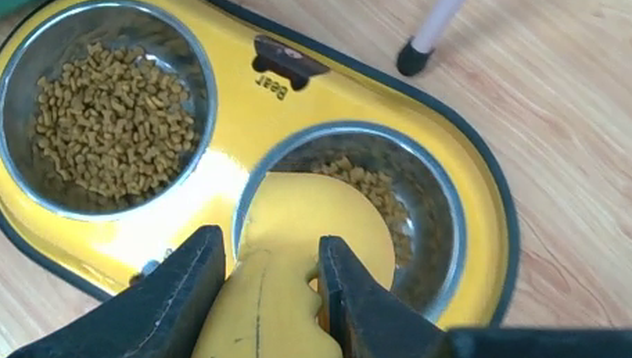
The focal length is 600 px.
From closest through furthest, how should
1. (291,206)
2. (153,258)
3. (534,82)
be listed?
(291,206) < (153,258) < (534,82)

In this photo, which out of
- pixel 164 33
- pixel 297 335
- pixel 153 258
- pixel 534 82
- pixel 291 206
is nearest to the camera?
pixel 297 335

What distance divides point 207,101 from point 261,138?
4.1 cm

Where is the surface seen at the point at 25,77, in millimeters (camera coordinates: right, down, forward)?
(-186, -65, 371)

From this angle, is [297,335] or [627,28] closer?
[297,335]

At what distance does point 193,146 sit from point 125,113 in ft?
0.160

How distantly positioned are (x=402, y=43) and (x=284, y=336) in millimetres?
335

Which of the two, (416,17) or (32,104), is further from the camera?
(416,17)

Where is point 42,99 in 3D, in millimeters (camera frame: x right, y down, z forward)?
(-180, -52, 381)

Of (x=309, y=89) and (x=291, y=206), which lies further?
(x=309, y=89)

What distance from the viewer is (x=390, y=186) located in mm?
380

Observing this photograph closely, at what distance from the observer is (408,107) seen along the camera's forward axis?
37.6cm

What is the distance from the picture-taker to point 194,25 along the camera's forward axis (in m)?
0.364

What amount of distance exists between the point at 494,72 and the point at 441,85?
3.6 cm

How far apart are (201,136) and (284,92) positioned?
0.056 meters

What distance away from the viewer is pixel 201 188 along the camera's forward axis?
0.348 meters

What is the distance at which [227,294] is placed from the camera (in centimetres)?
12.0

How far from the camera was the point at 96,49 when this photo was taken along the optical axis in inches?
15.30

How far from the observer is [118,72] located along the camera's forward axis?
386 mm

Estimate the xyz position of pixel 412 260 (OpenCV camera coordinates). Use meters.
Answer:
(0.059, 0.050, 0.372)

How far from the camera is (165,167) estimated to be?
0.377m

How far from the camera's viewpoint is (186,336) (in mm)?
93

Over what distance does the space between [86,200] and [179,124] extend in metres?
0.076
